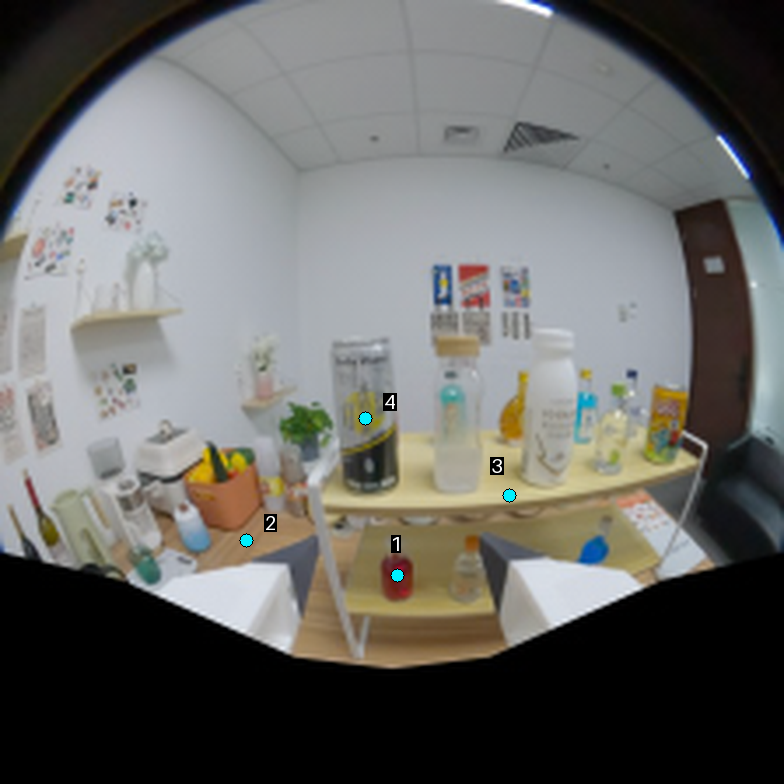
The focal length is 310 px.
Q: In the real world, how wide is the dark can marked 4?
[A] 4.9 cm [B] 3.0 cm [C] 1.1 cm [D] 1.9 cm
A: A
